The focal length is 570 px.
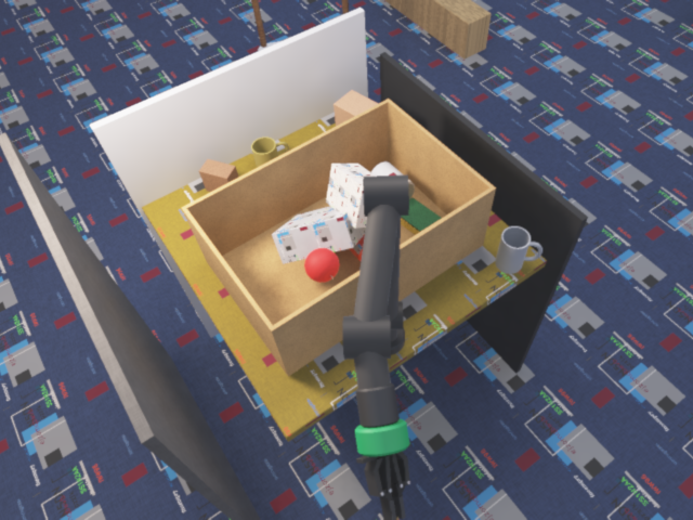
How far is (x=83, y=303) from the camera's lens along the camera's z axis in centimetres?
101.7

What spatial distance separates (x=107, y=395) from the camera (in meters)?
2.157

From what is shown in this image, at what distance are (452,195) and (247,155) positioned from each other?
2.103ft

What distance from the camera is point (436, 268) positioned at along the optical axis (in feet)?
4.569

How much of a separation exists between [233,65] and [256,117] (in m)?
0.181

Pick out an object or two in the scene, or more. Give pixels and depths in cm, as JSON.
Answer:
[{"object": "box", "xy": [315, 234], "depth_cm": 129.4}, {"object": "sponge", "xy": [418, 217], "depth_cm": 149.0}, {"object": "mug", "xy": [511, 256], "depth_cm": 135.7}]

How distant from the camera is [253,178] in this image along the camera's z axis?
1381 millimetres

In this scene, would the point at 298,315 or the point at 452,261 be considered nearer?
the point at 298,315

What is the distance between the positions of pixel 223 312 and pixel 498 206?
82.4cm

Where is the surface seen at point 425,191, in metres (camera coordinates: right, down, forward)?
(0.217, -0.190, 1.569)

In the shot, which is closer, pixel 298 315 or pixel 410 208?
pixel 298 315

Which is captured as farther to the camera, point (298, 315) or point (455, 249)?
point (455, 249)

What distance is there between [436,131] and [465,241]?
0.476m

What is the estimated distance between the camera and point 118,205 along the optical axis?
2.704 m

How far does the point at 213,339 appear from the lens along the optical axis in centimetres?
226.2

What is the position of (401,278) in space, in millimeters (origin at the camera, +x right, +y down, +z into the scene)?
(127, 44, 1313)

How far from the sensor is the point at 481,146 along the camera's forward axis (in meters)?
1.559

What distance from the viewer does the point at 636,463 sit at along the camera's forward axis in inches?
74.11
